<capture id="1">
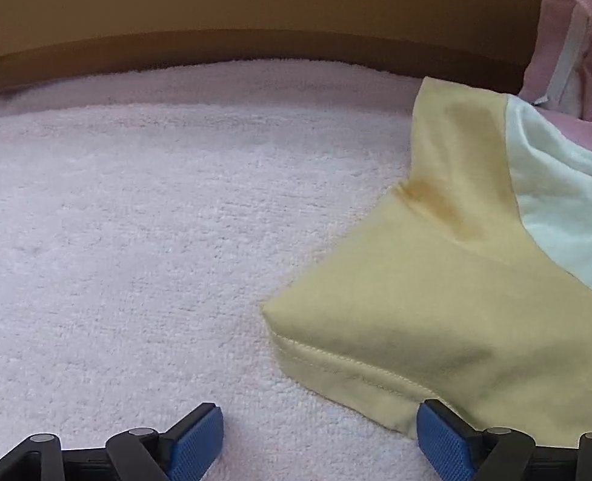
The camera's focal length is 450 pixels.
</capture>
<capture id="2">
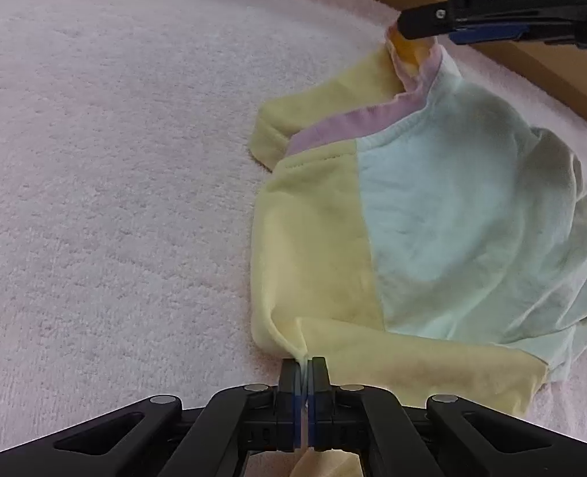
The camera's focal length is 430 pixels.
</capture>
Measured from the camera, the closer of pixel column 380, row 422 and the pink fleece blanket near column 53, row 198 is pixel column 380, row 422.
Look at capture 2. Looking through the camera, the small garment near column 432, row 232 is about 18.2 cm away.
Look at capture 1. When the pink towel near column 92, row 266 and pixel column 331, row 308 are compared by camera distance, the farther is the pink towel near column 92, row 266.
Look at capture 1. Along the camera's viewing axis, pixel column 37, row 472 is 7.5 cm out.
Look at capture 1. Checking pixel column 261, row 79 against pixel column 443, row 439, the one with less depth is pixel column 443, row 439.
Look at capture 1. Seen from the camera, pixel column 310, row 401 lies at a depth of 15.5 cm.
